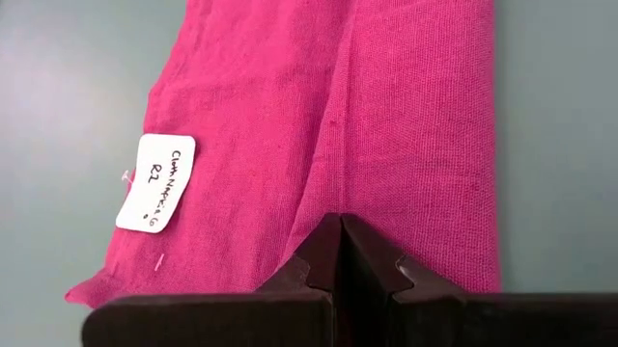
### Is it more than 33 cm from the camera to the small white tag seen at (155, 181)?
No

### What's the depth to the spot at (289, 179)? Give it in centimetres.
Roughly 13.4 cm from the viewpoint.

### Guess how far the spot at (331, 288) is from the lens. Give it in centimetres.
About 6.1 cm from the camera.

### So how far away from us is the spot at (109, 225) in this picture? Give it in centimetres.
Estimated at 16.5 cm.

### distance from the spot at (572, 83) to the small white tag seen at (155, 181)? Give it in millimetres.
Estimated: 178 mm.

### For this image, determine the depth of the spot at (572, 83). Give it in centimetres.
The depth is 9.8 cm.

